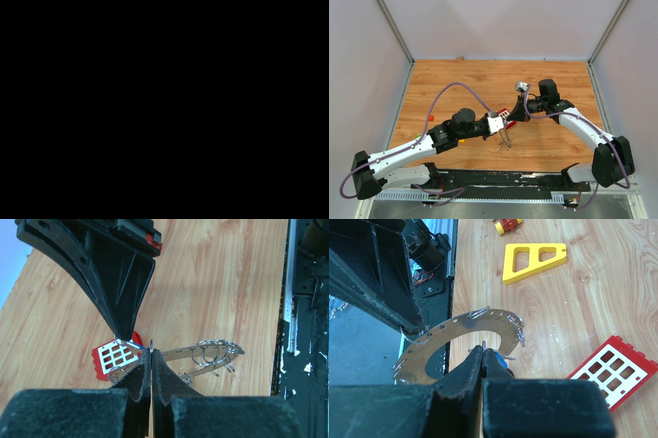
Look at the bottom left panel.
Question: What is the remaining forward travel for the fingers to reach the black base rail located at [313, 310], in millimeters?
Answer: 153 mm

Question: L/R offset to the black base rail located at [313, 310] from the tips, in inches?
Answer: right by 10.6 in

